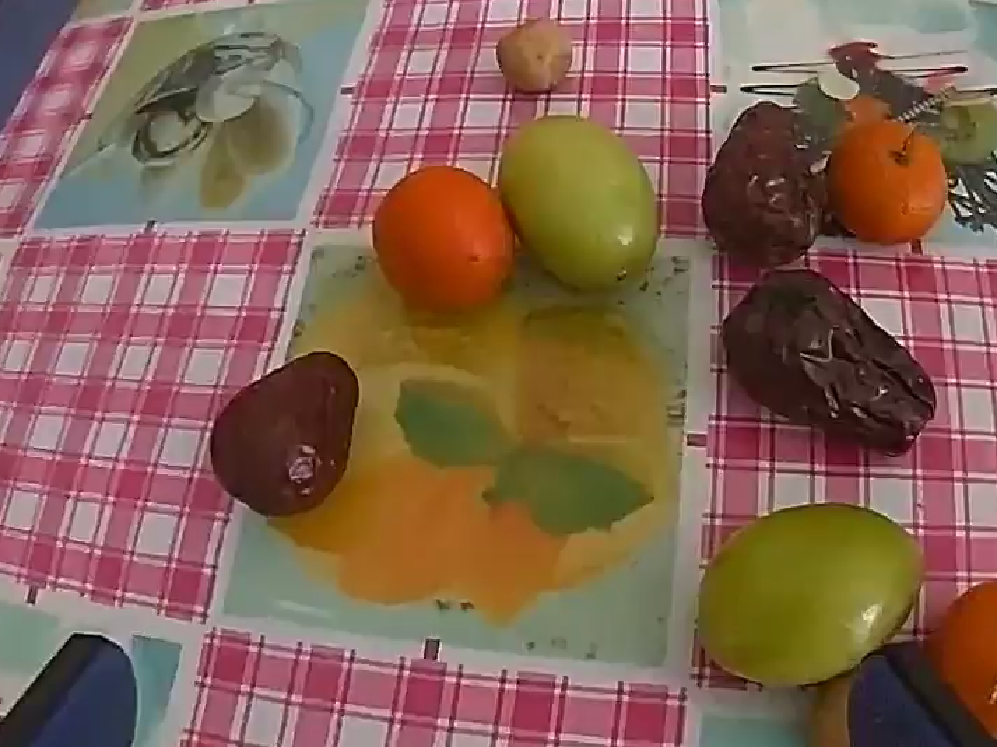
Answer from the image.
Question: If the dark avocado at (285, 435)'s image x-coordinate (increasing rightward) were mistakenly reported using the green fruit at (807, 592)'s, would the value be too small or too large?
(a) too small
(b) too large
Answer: b

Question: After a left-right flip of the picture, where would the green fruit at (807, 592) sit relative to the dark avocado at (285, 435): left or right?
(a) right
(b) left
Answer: b

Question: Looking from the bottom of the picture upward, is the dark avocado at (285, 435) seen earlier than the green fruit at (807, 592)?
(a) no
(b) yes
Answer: a

